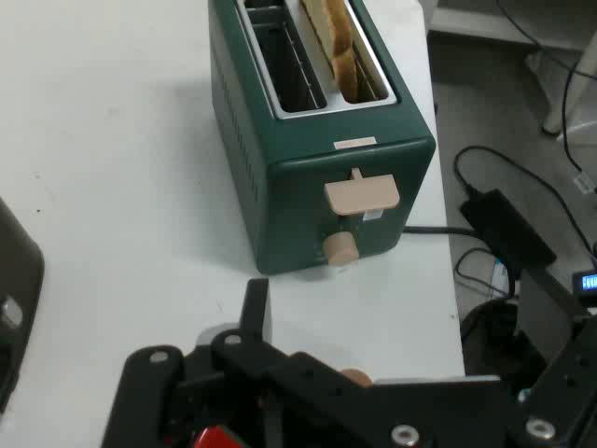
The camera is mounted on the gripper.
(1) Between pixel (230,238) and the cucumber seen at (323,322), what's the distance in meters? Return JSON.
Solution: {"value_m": null}
(2) Of the two, pixel (175,66) and pixel (374,46), which one is farther back? Return JSON.
Solution: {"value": "pixel (175,66)"}
(3) At which pixel can you see the green toaster, and how far away, in meters? Return JSON.
Solution: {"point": [308, 188], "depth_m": 0.393}
